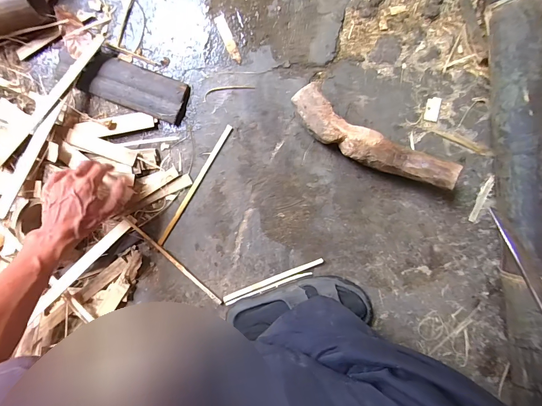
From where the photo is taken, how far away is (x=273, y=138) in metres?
0.541

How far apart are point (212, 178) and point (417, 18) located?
45.8 cm

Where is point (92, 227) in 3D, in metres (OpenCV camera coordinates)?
(-0.256, 0.036, 0.428)

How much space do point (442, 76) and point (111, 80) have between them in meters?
0.582

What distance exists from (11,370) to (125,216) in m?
0.342

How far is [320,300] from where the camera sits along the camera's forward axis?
428mm

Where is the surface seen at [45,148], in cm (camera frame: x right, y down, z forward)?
(-37.6, -9.1, 50.0)

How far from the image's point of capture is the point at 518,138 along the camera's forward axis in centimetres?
45.9

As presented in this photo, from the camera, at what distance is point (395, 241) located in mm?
537

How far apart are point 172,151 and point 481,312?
628 mm

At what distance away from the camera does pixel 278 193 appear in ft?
1.793

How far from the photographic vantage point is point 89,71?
52.6 centimetres

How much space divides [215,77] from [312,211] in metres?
0.297

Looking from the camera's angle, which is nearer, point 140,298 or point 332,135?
point 332,135

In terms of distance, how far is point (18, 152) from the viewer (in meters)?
0.494

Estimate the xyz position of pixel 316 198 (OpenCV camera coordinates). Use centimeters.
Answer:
(8.3, -0.8, 54.3)

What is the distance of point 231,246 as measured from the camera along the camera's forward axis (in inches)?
21.80

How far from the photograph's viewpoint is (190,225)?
1.820ft

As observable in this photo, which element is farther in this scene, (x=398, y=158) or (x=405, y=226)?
(x=405, y=226)

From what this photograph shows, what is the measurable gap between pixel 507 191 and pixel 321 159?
295 mm

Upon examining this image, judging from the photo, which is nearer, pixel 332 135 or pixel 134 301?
pixel 332 135
